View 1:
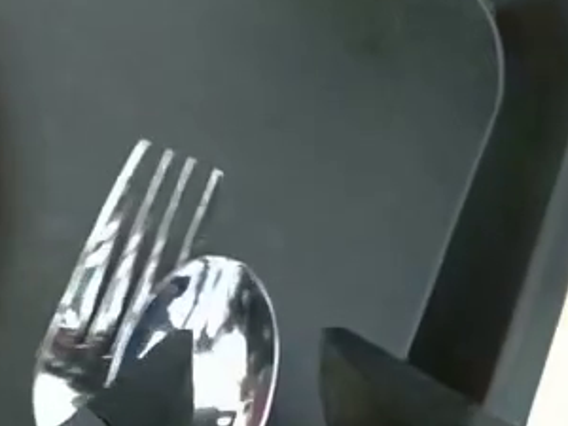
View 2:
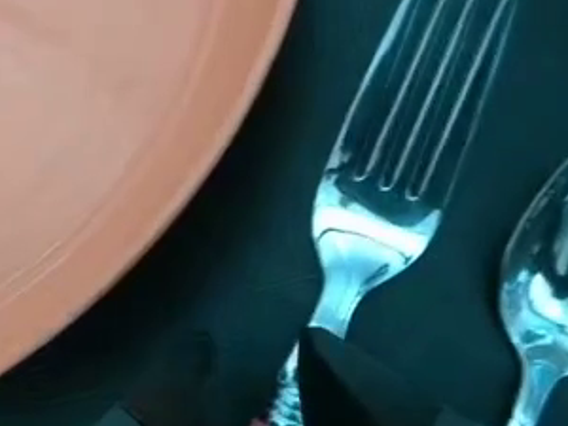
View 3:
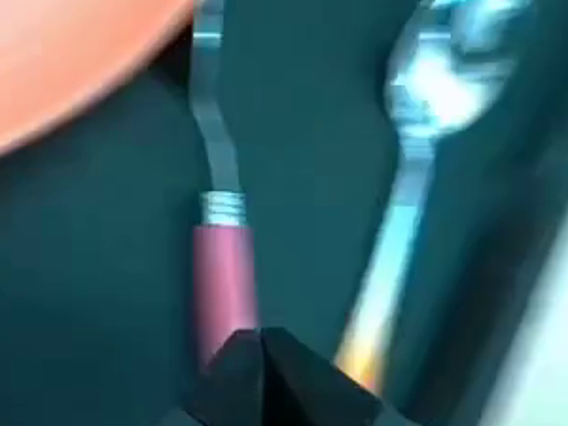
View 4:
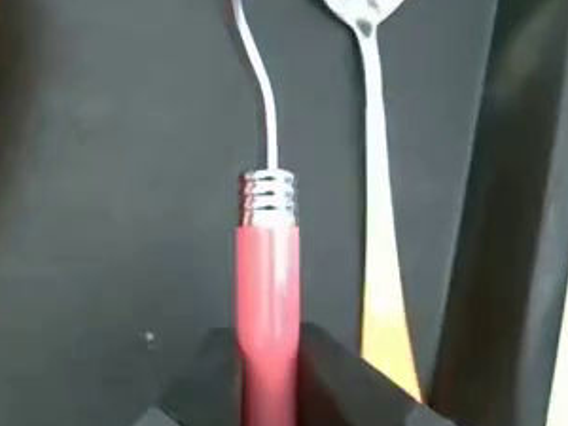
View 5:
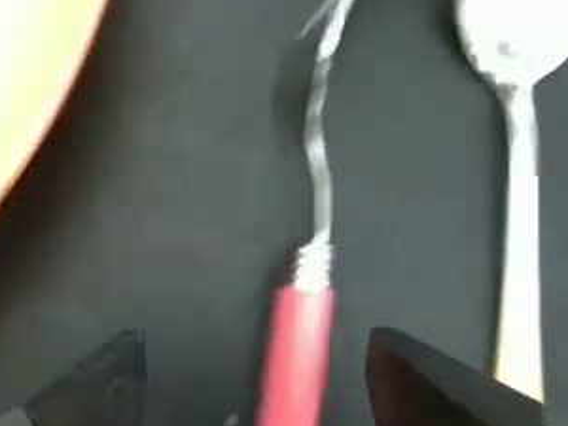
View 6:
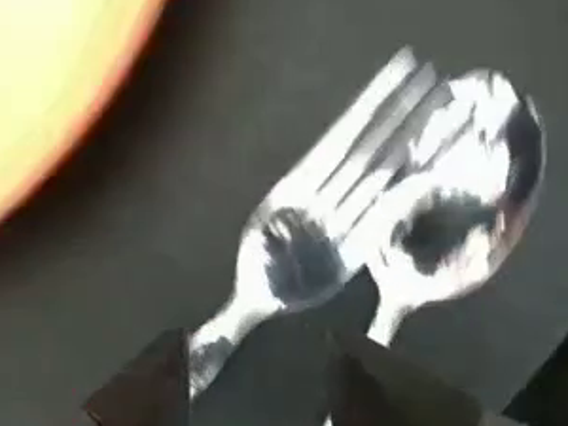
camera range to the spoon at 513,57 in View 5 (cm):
15.7
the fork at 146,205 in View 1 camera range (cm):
14.7
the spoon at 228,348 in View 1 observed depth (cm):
13.4
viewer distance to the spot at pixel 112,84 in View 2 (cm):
14.6
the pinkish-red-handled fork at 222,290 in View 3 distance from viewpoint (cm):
17.9
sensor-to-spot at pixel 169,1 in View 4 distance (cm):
17.1
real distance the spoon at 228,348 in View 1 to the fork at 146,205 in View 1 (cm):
4.0
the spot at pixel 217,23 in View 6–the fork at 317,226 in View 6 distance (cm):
6.1
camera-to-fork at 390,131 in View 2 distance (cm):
14.5
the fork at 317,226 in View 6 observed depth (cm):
16.0
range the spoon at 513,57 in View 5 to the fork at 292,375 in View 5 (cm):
9.3
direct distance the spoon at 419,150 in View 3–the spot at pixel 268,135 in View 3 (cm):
5.7
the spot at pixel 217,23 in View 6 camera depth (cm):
16.8
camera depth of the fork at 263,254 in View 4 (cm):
9.9
